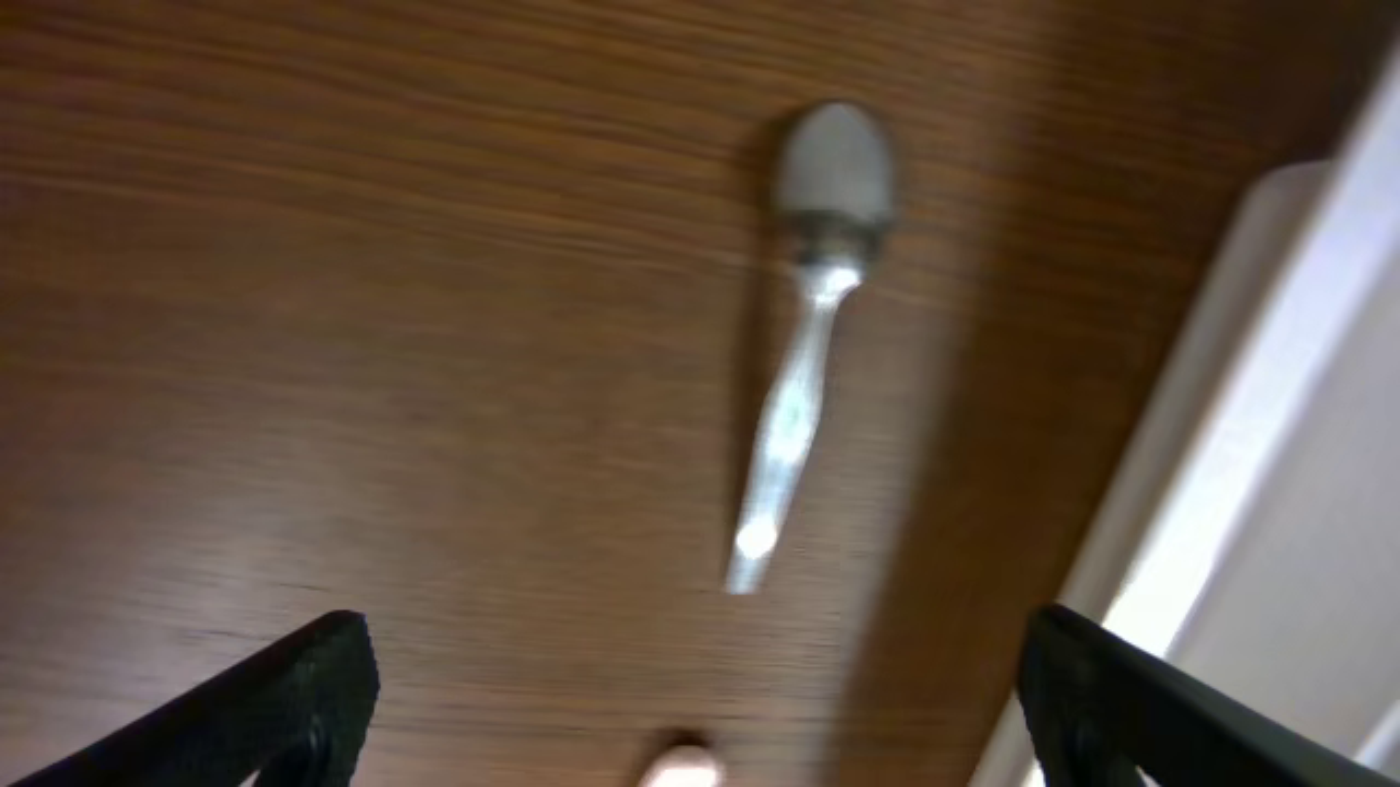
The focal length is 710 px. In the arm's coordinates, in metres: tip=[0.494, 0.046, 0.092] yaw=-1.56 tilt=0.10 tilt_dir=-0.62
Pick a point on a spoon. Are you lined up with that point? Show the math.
Spoon: pixel (834, 195)
Spot straight below the gripper: (676, 382)
Offset right in the picture ≈ 0.037 m
Offset up in the picture ≈ 0.049 m
Picture right, in the arm's axes = (cos(yaw), sin(yaw)) = (cos(-1.56), sin(-1.56)) = (0.011, -1.000)
Picture up, in the arm's axes = (-sin(yaw), cos(yaw)) = (1.000, 0.011)
Move = offset right × picture right + offset up × picture up = 0.037 × (0.011, -1.000) + 0.049 × (1.000, 0.011) = (0.049, -0.036) m
Target = tip + move = (0.494, 0.046) + (0.049, -0.036) = (0.543, 0.010) m
Distance to move = √(0.049² + (-0.036)²) = 0.061 m
Lined up (within 0.02 m)? 0.061 ≥ 0.02, so no
